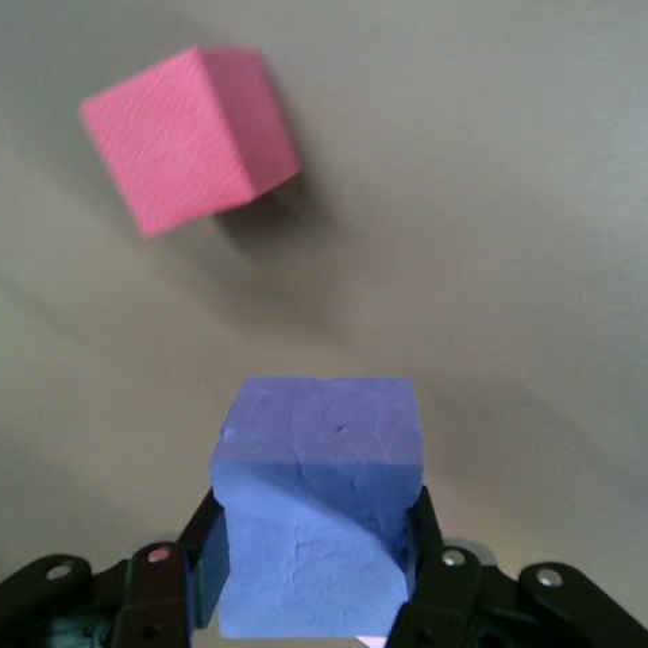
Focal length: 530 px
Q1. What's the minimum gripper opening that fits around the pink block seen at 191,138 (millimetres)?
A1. around 83 mm

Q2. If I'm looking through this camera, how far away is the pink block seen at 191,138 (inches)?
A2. around 8.4 in

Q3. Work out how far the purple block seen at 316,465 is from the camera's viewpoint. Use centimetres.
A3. around 13.6 cm

